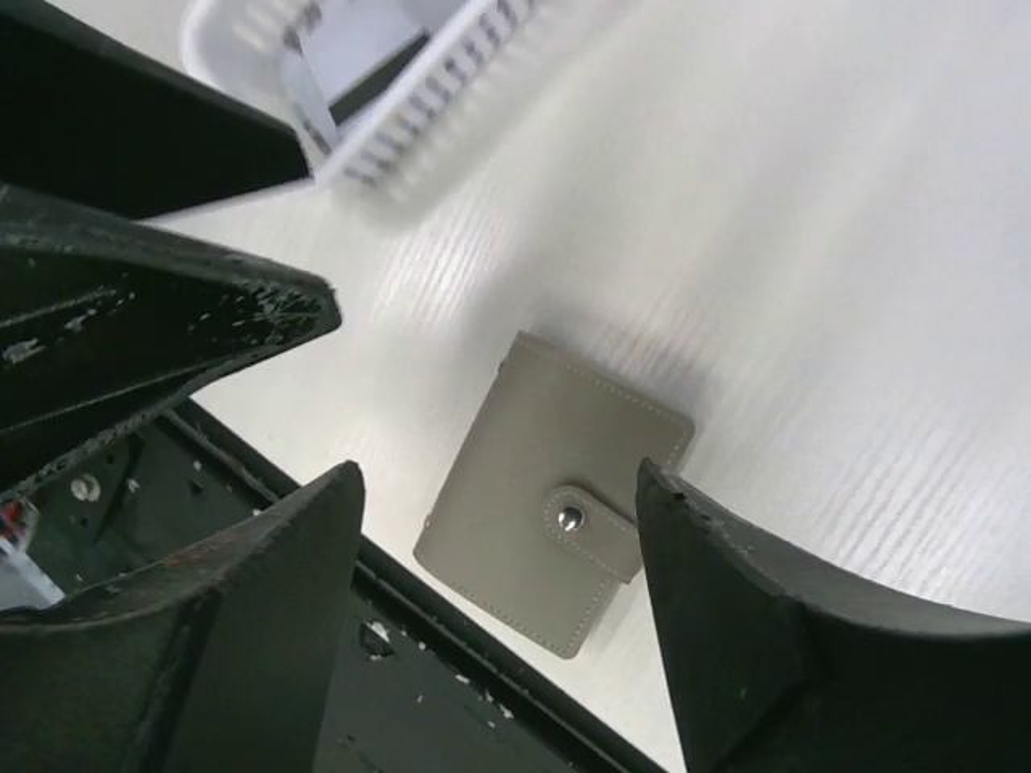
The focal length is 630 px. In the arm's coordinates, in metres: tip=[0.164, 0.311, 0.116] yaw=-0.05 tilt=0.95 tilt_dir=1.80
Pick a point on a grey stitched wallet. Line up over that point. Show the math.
Grey stitched wallet: at (532, 530)
Going straight down, the gripper lands at: (589, 452)
Error right in the picture ≈ -0.023 m
Error up in the picture ≈ -0.030 m
Picture right, in the arm's axes = (cos(yaw), sin(yaw)) = (cos(-0.05), sin(-0.05)) = (0.999, -0.050)
Picture up, in the arm's axes = (-sin(yaw), cos(yaw)) = (0.050, 0.999)
Move = error right × picture right + error up × picture up = -0.023 × (0.999, -0.050) + (-0.030) × (0.050, 0.999) = (-0.024, -0.029) m
New position = tip + move = (0.164, 0.311) + (-0.024, -0.029) = (0.140, 0.282) m
Length of the move = √((-0.024)² + (-0.029)²) = 0.038 m
Lined up already (within 0.02 m)? 0.038 ≥ 0.02, so no
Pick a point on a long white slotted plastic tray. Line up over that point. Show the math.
Long white slotted plastic tray: at (231, 39)
Going straight down, the gripper lands at: (589, 452)
Error right in the picture ≈ -0.155 m
Error up in the picture ≈ 0.175 m
Picture right, in the arm's axes = (cos(yaw), sin(yaw)) = (cos(-0.05), sin(-0.05)) = (0.999, -0.050)
Picture up, in the arm's axes = (-sin(yaw), cos(yaw)) = (0.050, 0.999)
Move = error right × picture right + error up × picture up = -0.155 × (0.999, -0.050) + 0.175 × (0.050, 0.999) = (-0.146, 0.183) m
New position = tip + move = (0.164, 0.311) + (-0.146, 0.183) = (0.018, 0.494) m
Length of the move = √((-0.146)² + 0.183²) = 0.234 m
Lined up already (within 0.02 m)? 0.234 ≥ 0.02, so no
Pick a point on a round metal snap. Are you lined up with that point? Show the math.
Round metal snap: at (571, 519)
Going straight down, the gripper lands at: (589, 452)
Error right in the picture ≈ -0.006 m
Error up in the picture ≈ -0.024 m
Picture right, in the arm's axes = (cos(yaw), sin(yaw)) = (cos(-0.05), sin(-0.05)) = (0.999, -0.050)
Picture up, in the arm's axes = (-sin(yaw), cos(yaw)) = (0.050, 0.999)
Move = error right × picture right + error up × picture up = -0.006 × (0.999, -0.050) + (-0.024) × (0.050, 0.999) = (-0.007, -0.024) m
New position = tip + move = (0.164, 0.311) + (-0.007, -0.024) = (0.157, 0.287) m
Length of the move = √((-0.007)² + (-0.024)²) = 0.025 m
Lined up (within 0.02 m)? 0.025 ≥ 0.02, so no
